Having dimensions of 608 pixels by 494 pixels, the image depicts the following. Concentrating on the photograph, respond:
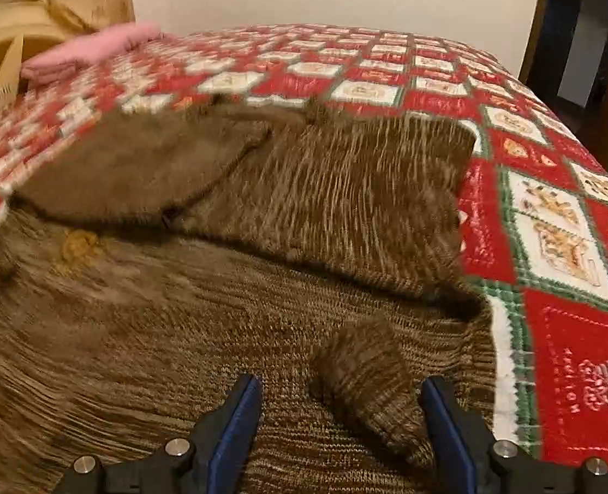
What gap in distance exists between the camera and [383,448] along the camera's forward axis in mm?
95

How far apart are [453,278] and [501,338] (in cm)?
3.7

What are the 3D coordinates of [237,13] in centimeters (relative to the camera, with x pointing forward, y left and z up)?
(177.3, 46.8, 153.6)

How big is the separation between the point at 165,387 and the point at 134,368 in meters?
0.020

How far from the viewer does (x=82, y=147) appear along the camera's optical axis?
0.955 ft

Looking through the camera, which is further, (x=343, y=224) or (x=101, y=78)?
(x=101, y=78)

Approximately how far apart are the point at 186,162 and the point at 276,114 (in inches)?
4.66

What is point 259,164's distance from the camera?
231 millimetres

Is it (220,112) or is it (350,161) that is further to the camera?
(220,112)

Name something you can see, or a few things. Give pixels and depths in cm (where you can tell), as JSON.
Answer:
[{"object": "folded sleeve cuff", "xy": [368, 376], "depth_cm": 10.0}, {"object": "sweater", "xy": [172, 328], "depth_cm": 14.2}, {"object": "pink folded blanket", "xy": [89, 47]}]

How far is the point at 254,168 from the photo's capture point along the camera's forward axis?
0.746ft

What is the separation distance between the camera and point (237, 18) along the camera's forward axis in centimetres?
179.8

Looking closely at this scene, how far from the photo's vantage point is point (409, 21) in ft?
5.435

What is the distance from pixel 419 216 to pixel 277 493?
5.44 inches

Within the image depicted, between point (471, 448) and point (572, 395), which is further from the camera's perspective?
point (572, 395)

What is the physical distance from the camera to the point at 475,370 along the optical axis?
110 millimetres

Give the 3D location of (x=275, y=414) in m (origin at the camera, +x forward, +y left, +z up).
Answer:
(0.108, 0.011, -0.059)

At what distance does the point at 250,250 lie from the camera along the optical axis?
17.2cm
